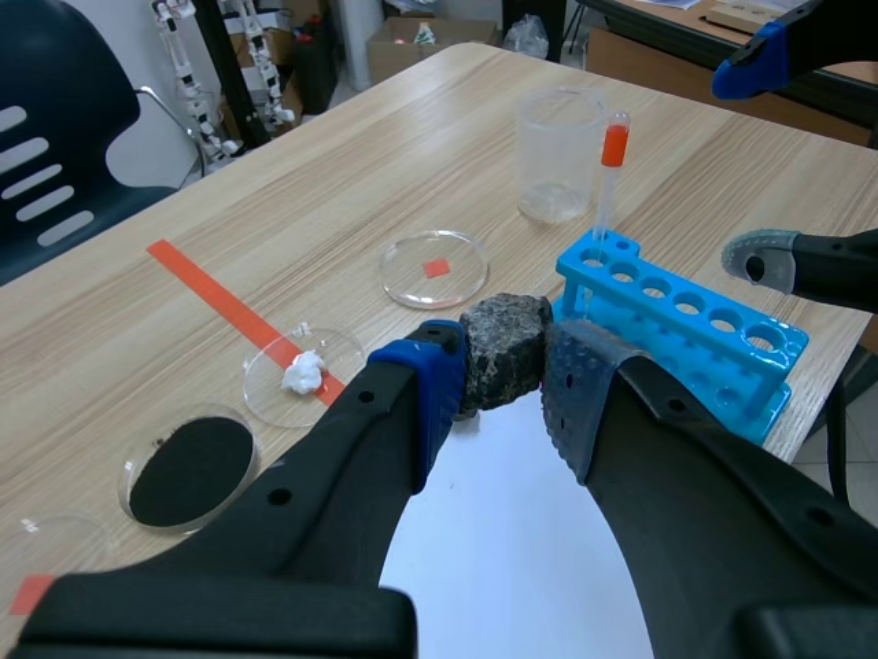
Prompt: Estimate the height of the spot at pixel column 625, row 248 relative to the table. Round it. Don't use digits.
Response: Seven centimetres

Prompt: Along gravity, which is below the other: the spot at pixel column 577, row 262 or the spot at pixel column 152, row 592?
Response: The spot at pixel column 577, row 262

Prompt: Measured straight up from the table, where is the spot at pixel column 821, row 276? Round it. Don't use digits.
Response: Eighteen centimetres

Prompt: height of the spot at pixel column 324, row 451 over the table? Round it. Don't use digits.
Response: Twenty-four centimetres

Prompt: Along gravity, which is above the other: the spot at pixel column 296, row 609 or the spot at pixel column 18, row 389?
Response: The spot at pixel column 296, row 609

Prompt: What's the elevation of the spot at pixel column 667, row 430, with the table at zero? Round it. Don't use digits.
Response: Twenty-three centimetres

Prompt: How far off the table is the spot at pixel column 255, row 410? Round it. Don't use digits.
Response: Zero centimetres

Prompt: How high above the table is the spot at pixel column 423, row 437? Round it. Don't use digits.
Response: Twenty-one centimetres

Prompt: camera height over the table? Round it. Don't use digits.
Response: Thirty-one centimetres

